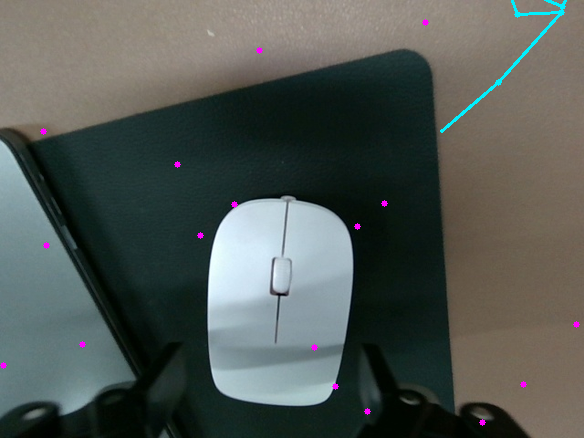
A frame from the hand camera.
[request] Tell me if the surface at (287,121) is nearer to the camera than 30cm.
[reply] yes
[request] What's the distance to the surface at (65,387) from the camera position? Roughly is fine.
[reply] 18cm
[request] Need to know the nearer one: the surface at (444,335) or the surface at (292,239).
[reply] the surface at (292,239)
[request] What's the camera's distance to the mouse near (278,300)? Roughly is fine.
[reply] 15cm
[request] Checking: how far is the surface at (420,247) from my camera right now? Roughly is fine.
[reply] 15cm
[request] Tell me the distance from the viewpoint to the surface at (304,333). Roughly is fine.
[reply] 16cm
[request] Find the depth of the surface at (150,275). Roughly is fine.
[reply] 16cm
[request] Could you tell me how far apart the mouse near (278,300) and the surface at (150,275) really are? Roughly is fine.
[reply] 6cm
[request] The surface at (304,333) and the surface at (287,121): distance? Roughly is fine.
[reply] 9cm
